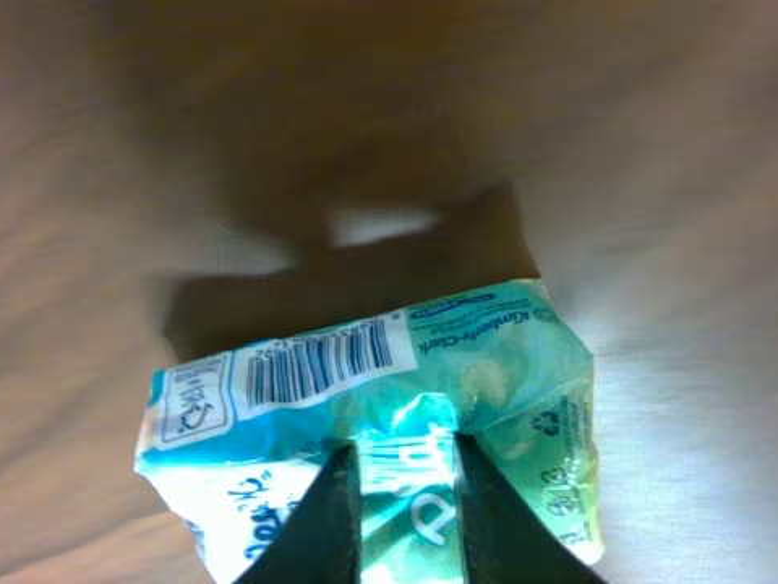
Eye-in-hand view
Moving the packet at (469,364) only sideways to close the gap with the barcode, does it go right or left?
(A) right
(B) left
(B) left
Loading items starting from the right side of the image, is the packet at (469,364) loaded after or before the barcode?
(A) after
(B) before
(B) before
